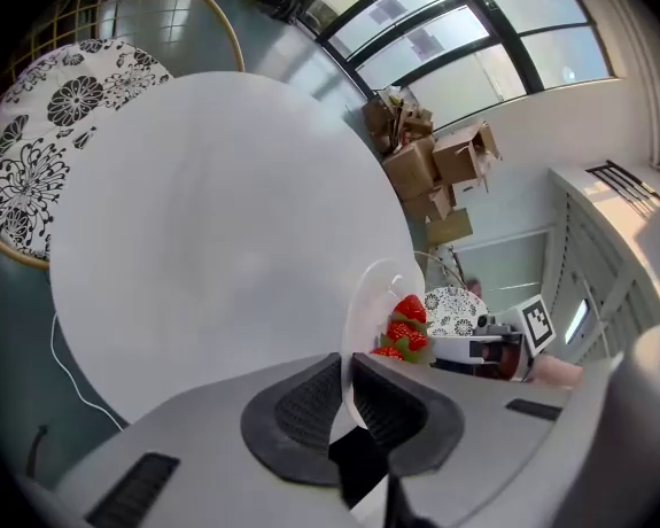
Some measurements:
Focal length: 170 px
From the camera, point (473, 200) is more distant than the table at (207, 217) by 92.5 inches.
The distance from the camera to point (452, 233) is 116.2 inches.
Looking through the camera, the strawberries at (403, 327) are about 5.9 inches away.
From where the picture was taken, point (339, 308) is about 7.6 inches away.
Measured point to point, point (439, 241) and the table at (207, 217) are 152.4 inches apart.
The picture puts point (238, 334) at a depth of 4.8 inches.
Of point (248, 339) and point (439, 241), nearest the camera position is point (248, 339).
